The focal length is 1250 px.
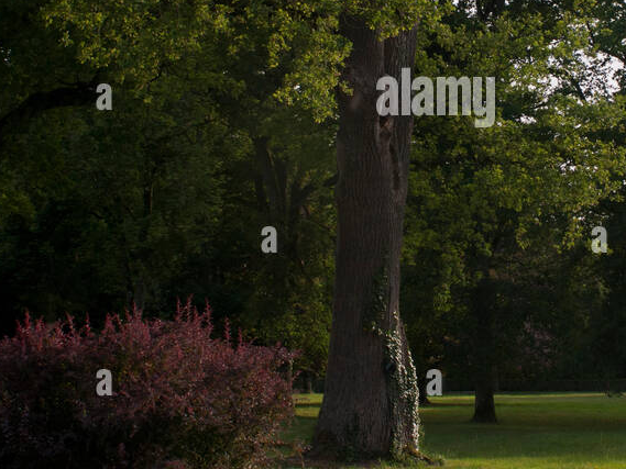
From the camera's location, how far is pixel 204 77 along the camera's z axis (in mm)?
24611

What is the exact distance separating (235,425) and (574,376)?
25968mm

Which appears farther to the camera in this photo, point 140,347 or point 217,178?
point 217,178

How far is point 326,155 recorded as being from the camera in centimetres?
3779

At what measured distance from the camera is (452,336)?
41701mm

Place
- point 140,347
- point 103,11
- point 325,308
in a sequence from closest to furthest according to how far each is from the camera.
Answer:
point 140,347 → point 103,11 → point 325,308

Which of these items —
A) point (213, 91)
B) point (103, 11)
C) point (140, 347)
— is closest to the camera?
point (140, 347)

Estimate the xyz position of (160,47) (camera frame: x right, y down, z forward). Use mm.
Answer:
(-2345, -2882, 19328)

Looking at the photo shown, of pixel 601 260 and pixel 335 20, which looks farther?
pixel 601 260

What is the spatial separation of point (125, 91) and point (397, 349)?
23.5 ft

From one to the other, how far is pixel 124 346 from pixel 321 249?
2785 centimetres

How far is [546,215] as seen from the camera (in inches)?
1438

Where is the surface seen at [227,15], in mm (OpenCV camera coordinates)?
(-1388, -3544, 20195)

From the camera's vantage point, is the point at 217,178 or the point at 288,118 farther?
the point at 217,178

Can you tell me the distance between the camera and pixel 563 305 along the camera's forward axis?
3990 cm

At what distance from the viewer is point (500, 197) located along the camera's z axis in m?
25.9

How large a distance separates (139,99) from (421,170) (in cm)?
893

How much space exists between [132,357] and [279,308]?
25.9 meters

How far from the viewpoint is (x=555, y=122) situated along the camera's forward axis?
2594cm

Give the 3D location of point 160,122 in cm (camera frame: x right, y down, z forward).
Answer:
(-437, -324, 3625)

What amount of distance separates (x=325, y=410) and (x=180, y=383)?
27.0ft

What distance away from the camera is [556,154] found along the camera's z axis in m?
25.9

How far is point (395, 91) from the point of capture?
75.3 ft
